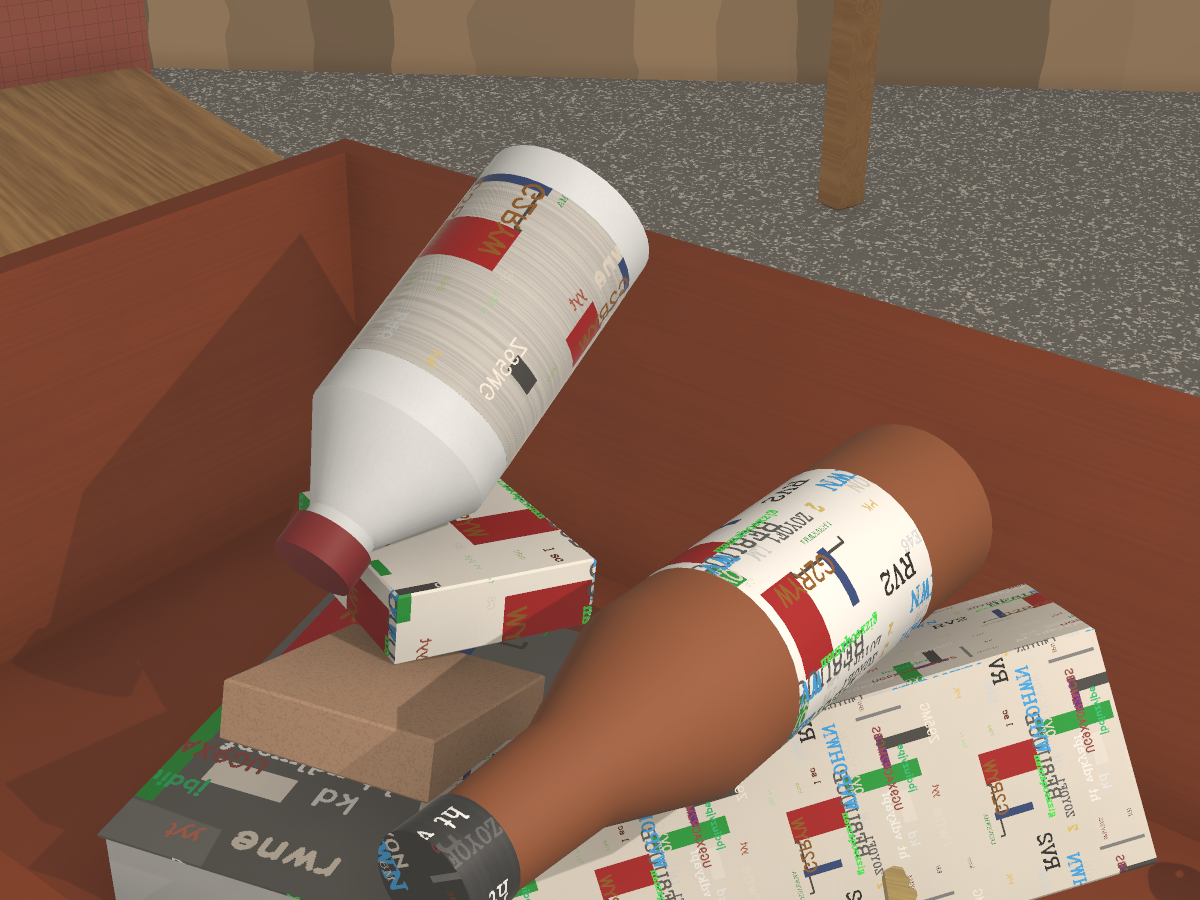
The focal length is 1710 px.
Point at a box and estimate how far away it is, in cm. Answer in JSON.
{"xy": [910, 782], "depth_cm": 49.7}
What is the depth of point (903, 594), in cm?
50.1
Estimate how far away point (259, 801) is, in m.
0.592
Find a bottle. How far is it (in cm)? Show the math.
Pixel: (710, 663)
Edge pixels: (610, 603), (755, 768)
Size in the image = √((755 - 610)² + (768 - 603)²) = 220 px
Actual size ≈ 5.8 cm
Depth = focal length × actual size / size in the image = 1710 × 5.8 / 220 = 45.1 cm
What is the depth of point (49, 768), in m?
0.657
